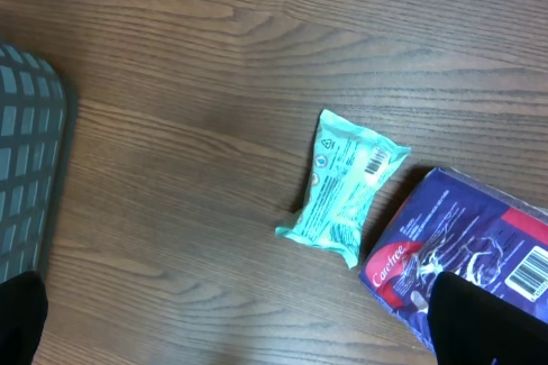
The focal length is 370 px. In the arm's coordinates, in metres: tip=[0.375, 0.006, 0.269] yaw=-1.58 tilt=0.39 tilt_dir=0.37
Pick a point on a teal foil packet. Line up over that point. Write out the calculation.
Teal foil packet: pixel (341, 190)
Spot straight below the gripper: (271, 172)
Error right in the image ≈ 0.064 m
Error up in the image ≈ -0.010 m
Image right, in the arm's axes = (cos(yaw), sin(yaw)) = (cos(-1.58), sin(-1.58)) = (-0.009, -1.000)
Image up, in the arm's axes = (-sin(yaw), cos(yaw)) = (1.000, -0.009)
Move = error right × image right + error up × image up = 0.064 × (-0.009, -1.000) + (-0.010) × (1.000, -0.009) = (-0.011, -0.064) m
Goal = tip + move = (0.375, 0.006) + (-0.011, -0.064) = (0.364, -0.058) m
Length of the move = √((-0.011)² + (-0.064)²) = 0.065 m
Lined up to begin with (within 0.02 m)? 0.065 ≥ 0.02, so no
